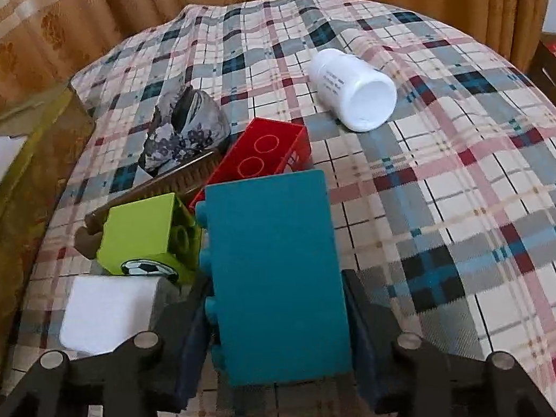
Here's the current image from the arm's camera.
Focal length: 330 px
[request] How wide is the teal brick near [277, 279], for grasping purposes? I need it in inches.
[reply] 1.5 in.
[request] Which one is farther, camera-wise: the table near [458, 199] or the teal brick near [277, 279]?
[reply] The table.
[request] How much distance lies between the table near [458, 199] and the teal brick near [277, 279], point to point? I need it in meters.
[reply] 0.094 m.
